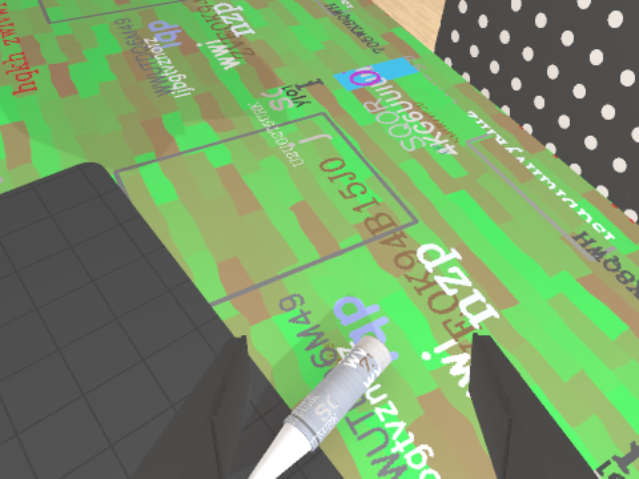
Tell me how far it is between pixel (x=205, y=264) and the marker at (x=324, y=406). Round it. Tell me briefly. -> Estimated: 11 cm.
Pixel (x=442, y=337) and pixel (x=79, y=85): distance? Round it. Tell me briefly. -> Approximately 31 cm.
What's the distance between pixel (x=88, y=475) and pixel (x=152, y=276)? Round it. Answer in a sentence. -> The distance is about 10 cm.
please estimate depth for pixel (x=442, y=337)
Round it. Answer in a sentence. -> It's 27 cm away.
